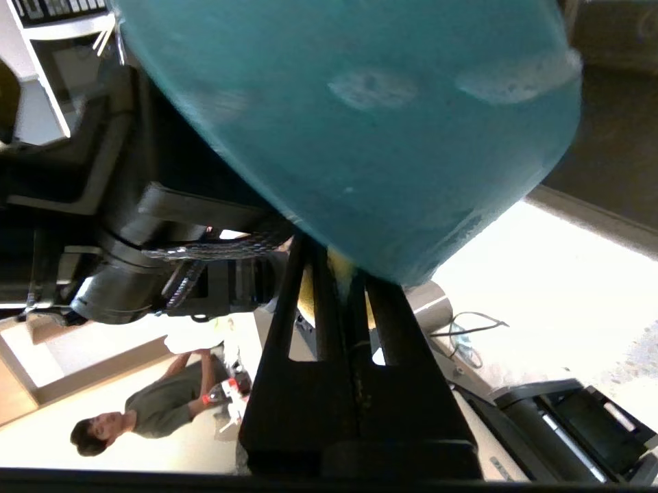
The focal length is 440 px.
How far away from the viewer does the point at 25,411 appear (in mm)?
3310

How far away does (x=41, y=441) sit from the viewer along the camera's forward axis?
3460mm

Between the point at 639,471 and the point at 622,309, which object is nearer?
the point at 622,309

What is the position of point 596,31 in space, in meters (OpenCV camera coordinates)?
(0.230, -0.186, 0.399)

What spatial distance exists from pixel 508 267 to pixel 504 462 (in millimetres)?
244

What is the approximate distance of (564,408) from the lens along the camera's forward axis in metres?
0.761

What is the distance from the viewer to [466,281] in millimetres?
340

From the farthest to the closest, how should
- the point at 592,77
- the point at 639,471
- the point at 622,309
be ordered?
the point at 639,471
the point at 592,77
the point at 622,309

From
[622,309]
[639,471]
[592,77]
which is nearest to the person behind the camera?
[622,309]

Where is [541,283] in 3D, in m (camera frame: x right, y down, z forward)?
(0.128, 0.023, 0.278)

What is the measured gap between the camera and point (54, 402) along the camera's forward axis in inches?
135.08

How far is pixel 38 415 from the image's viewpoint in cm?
338.6

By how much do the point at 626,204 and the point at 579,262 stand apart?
3.8 cm

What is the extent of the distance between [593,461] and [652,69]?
44.0cm

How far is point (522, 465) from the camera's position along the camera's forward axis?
0.443 metres

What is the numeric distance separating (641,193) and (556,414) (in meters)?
0.447

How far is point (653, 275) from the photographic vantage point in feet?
0.706

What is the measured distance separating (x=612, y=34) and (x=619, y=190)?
8.35 inches

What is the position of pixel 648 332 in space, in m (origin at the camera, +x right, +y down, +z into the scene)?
(0.157, 0.043, 0.229)

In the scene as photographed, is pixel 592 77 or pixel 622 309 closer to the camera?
pixel 622 309

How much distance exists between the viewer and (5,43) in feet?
4.229
